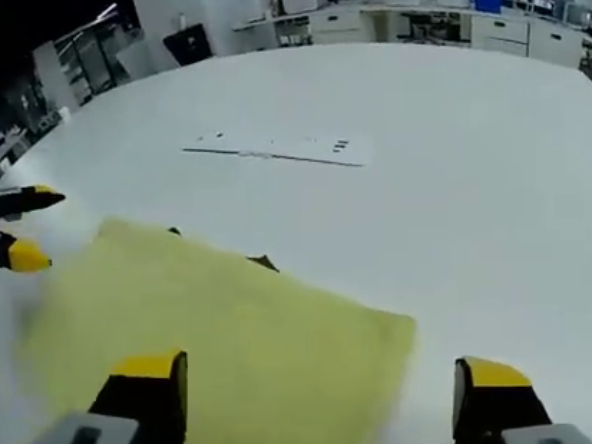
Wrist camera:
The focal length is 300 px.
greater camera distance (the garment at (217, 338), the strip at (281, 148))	the strip
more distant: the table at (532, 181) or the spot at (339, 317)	the table at (532, 181)
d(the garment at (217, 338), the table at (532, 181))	32.4 cm
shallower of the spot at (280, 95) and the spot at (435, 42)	the spot at (280, 95)
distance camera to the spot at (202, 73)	88.6 cm
